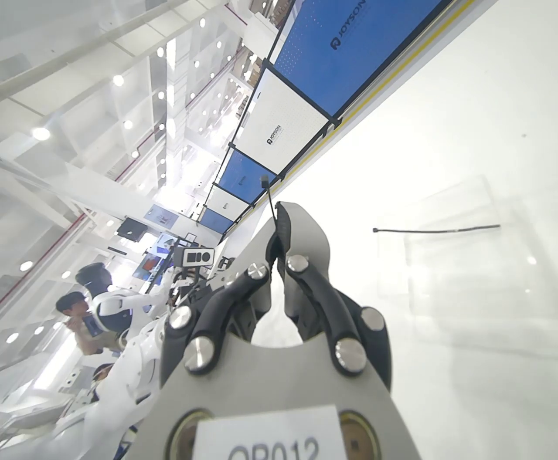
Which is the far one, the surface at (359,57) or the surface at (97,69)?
the surface at (97,69)
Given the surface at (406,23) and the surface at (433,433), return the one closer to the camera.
the surface at (433,433)
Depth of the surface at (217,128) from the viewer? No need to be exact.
about 6.9 meters
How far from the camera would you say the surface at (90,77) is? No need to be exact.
about 4.3 meters
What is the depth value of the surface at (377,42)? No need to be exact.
about 1.8 meters
